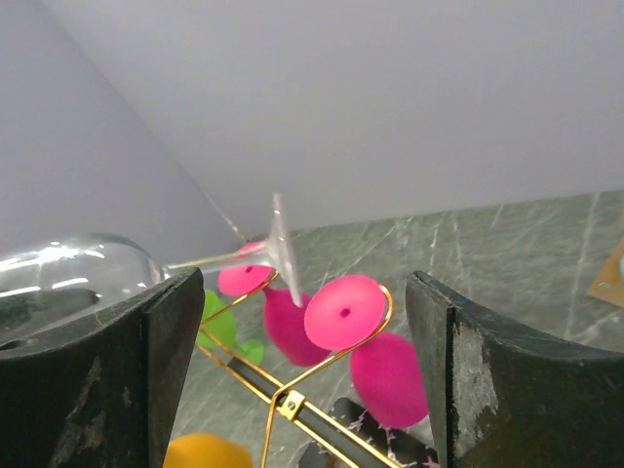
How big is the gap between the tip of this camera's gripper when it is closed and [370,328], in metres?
0.177

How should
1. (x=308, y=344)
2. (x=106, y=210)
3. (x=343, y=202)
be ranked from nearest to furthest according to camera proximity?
(x=308, y=344) → (x=106, y=210) → (x=343, y=202)

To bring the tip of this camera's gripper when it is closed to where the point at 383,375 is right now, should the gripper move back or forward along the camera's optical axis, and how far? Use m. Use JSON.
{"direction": "forward", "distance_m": 0.215}

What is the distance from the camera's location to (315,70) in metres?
0.646

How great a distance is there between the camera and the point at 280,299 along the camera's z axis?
466 millimetres

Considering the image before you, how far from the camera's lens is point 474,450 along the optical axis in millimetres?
86

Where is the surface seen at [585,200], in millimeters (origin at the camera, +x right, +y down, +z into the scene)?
(461, -53, 657)

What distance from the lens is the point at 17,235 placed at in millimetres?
618

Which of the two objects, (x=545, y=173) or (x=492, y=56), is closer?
(x=492, y=56)

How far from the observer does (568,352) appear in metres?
0.067

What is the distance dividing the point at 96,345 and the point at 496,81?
2.074 feet

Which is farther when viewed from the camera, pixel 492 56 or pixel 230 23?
pixel 230 23

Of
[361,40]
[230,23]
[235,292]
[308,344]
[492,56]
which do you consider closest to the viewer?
[235,292]

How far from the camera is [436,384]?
0.112 m

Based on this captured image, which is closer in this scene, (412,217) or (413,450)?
(413,450)

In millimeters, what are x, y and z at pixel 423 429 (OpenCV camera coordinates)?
(141, 268, 515)

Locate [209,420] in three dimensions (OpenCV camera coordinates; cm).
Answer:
(-19.8, 34.1, 68.5)

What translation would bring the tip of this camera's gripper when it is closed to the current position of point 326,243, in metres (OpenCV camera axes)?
(0.019, 0.011, 0.742)

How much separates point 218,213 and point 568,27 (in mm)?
812

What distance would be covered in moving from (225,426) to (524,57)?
749mm

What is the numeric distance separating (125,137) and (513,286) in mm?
795

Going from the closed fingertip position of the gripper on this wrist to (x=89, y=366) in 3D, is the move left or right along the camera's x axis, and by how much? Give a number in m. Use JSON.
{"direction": "left", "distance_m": 0.044}

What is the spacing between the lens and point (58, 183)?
2.231 feet

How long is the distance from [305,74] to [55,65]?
1.523 ft

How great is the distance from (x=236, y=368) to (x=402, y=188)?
0.534m

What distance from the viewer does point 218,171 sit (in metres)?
0.901

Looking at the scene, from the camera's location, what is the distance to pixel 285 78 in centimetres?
67.3
